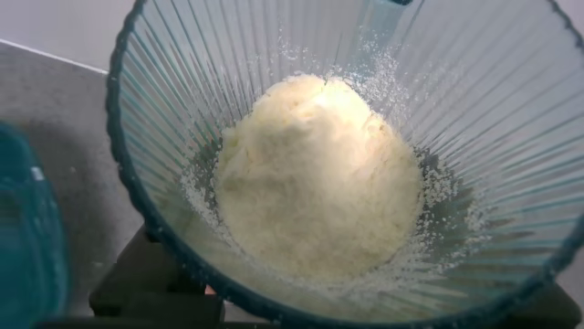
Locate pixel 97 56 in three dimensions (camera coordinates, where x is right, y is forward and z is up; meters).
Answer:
(-0.221, 0.337, 0.128)

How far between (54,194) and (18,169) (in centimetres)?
4.7

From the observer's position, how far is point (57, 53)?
332 millimetres

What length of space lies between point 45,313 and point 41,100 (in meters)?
0.219

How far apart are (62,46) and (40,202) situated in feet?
0.587

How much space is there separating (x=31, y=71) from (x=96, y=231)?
0.199 m

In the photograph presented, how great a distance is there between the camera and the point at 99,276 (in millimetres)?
273

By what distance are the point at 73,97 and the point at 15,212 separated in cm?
13.8

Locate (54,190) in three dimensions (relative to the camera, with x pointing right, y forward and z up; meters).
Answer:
(-0.230, 0.286, -0.022)

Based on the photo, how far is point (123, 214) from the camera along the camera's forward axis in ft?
0.989

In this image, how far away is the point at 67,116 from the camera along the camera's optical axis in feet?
1.053

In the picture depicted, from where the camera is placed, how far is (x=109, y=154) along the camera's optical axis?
0.322 metres

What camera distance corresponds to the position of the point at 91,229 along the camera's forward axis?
28.7cm

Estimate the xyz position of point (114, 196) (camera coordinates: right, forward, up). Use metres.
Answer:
(-0.182, 0.306, -0.030)

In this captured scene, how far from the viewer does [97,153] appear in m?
0.317

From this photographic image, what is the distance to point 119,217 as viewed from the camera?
299 mm

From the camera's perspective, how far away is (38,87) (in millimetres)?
322

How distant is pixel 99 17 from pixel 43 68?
96 mm
